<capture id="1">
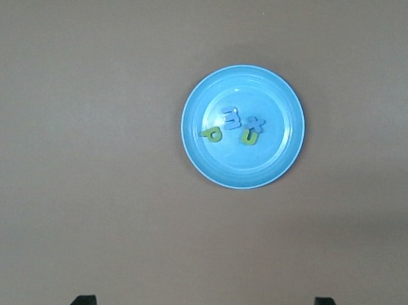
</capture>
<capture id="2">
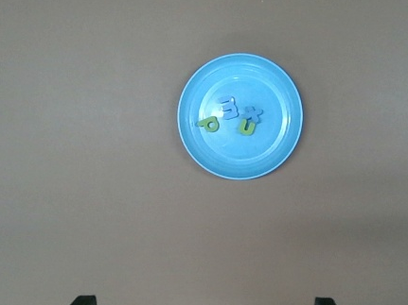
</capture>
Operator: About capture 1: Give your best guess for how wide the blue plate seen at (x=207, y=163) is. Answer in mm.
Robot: Something like 203 mm.
